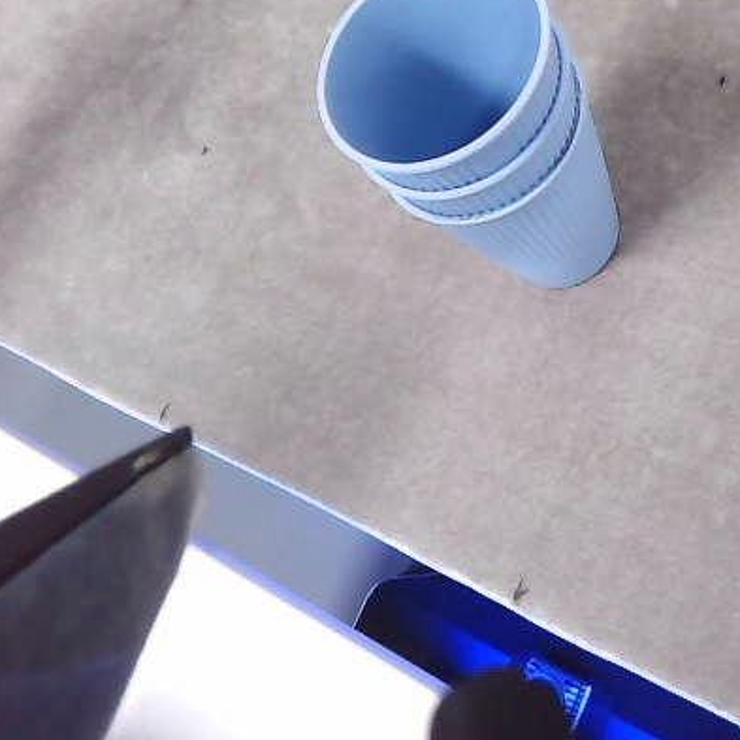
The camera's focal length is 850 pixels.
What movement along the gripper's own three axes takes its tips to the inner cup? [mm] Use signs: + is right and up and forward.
[-20, +37, +209]
